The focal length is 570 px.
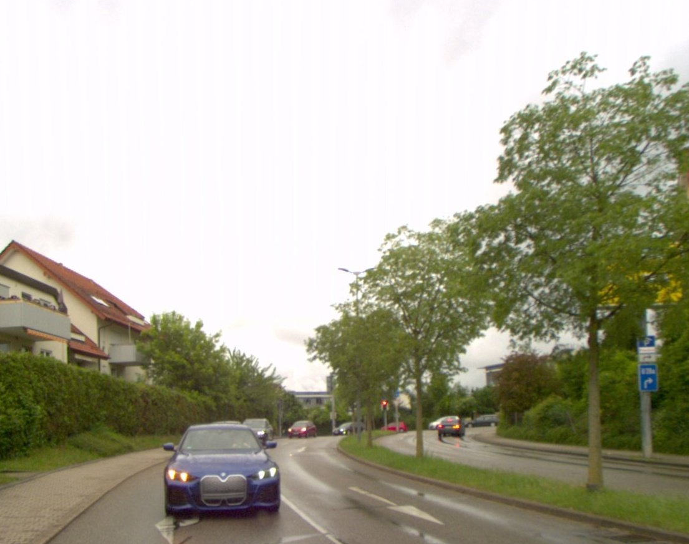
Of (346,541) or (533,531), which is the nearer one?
(346,541)

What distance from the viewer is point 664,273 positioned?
332 inches

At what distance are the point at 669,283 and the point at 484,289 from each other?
310 cm

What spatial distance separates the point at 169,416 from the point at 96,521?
2437 centimetres

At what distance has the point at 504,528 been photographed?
8.53 m

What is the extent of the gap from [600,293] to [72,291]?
3725cm

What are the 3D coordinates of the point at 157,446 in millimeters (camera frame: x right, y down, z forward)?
(-9522, 8610, 26797)

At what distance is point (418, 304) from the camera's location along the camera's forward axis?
15521 mm

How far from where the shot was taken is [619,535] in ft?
24.0

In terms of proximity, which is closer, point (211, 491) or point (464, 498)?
point (211, 491)

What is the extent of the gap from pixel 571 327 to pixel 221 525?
19.6 feet

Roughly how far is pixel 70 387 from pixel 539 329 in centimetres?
1657

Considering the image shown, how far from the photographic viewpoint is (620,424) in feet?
79.2

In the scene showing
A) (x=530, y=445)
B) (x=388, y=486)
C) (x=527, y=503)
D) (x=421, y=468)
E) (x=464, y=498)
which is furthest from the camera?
(x=530, y=445)

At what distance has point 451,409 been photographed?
77000mm

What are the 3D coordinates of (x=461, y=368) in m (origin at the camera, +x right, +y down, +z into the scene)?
(3.03, 2.58, 15.28)

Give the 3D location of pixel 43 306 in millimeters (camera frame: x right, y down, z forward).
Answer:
(-14903, 1568, 27070)

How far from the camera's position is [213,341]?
40121mm

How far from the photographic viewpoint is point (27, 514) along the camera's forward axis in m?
8.42

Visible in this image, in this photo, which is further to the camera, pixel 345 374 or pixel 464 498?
pixel 345 374

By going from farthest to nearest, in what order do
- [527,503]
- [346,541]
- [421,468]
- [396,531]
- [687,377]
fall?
[687,377] → [421,468] → [527,503] → [396,531] → [346,541]

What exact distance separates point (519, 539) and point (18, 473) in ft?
43.7

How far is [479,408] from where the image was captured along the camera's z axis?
7602cm
